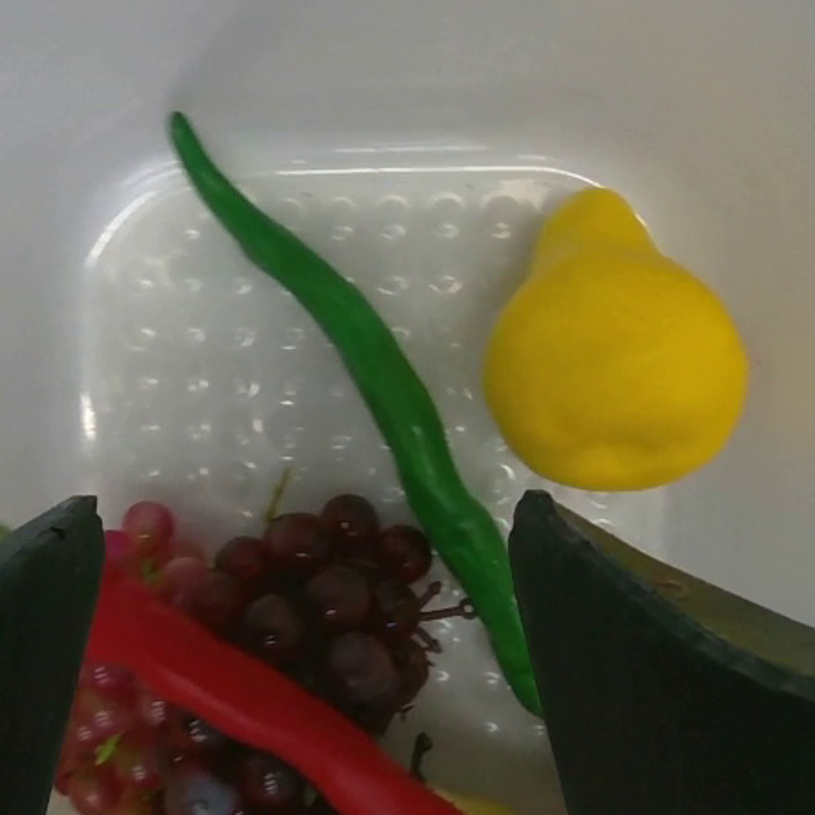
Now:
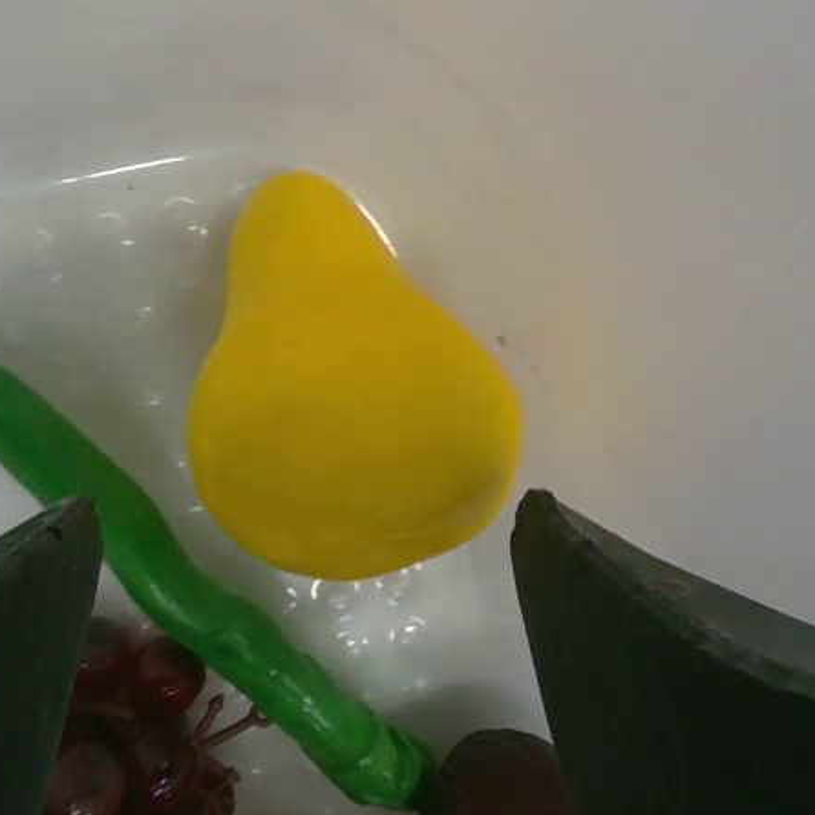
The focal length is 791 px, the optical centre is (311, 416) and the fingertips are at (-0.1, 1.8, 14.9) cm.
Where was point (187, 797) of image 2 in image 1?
[406, 638]
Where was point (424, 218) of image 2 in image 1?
[688, 238]
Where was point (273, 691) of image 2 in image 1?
[490, 580]
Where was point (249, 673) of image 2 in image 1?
[474, 560]
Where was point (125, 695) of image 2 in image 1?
[371, 555]
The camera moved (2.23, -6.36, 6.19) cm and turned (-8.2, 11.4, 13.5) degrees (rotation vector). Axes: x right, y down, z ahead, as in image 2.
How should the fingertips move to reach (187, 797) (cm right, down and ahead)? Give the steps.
Same point in image 1: (406, 638)
Lens distortion: small
With the camera's turn undone = (406, 638) rotated by (8.2, -11.4, -13.5) degrees = (283, 510)
Parallax in y = 510 − 797 = -287 px
Pixels from centre = 510 − 416 = 94 px
Depth = (focal length × move down − pixels from centre × move ahead) / parallax = (791 × (-6.36) − 94 × 6.19) / (-287) = (-5030.76 − 581.86) / (-287) = -5612.62 / (-287) = 19.6 cm
Right of the camera = (x − centre x) × depth / focal length = (187 − 311) × 19.6 / 791 = -3.1 cm
Down from the camera = (y − centre y) × depth / focal length = (797 − 416) × 19.6 / 791 = 9.4 cm
Offset = (right, down, depth) − fingertips = (-3.1, 9.4, 19.6) − (-0.1, 1.8, 14.9) = (-3.0, 7.6, 4.7) cm
Between the fingers? no
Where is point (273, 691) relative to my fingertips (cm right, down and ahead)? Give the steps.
Same point in image 1: (490, 580)
Lens distortion: small
With the camera's turn undone = (490, 580) rotated by (8.2, -11.4, -13.5) degrees = (348, 436)
Parallax in y = 436 − 691 = -255 px
Pixels from centre = 436 − 416 = 20 px
Depth = (focal length × move down − pixels from centre × move ahead) / parallax = (791 × (-6.36) − 20 × 6.19) / (-255) = (-5030.76 − 123.8) / (-255) = -5154.56 / (-255) = 20.2 cm
Right of the camera = (x − centre x) × depth / focal length = (273 − 311) × 20.2 / 791 = -1.0 cm
Down from the camera = (y − centre y) × depth / focal length = (691 − 416) × 20.2 / 791 = 7.0 cm
Offset = (right, down, depth) − fingertips = (-1.0, 7.0, 20.2) − (-0.1, 1.8, 14.9) = (-0.9, 5.2, 5.3) cm
Between the fingers? no
